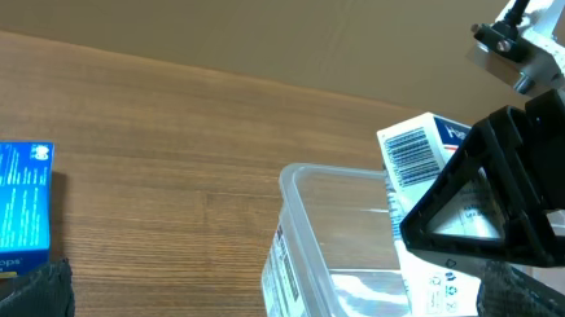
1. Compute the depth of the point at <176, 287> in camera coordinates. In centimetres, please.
29.8 cm
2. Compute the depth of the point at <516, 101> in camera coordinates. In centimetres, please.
76.0 cm
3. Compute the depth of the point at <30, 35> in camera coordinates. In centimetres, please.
54.2 cm
